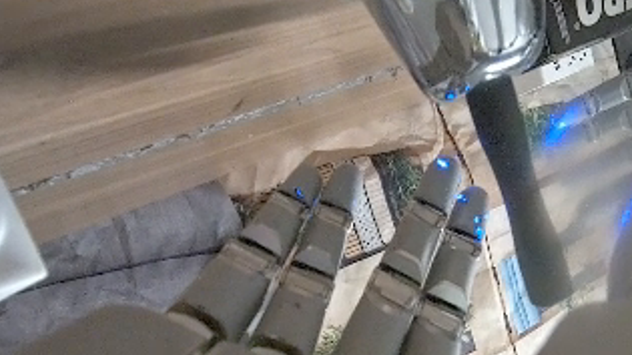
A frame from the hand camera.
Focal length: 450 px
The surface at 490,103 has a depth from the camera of 0.142 metres.
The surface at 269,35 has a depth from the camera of 0.195 metres.
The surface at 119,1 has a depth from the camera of 0.133 metres.
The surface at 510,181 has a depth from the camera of 0.144 metres.
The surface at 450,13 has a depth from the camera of 0.131 metres.
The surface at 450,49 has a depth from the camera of 0.136 metres.
